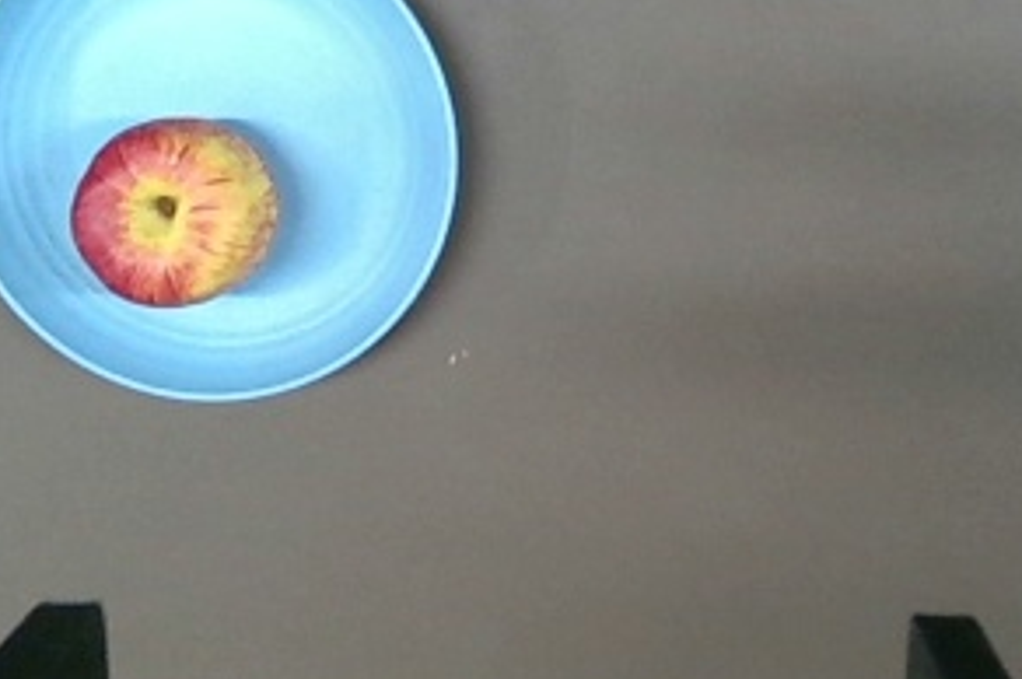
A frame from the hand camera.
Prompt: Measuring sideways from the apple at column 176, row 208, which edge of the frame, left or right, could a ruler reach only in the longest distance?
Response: right

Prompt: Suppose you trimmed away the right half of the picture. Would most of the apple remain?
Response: yes

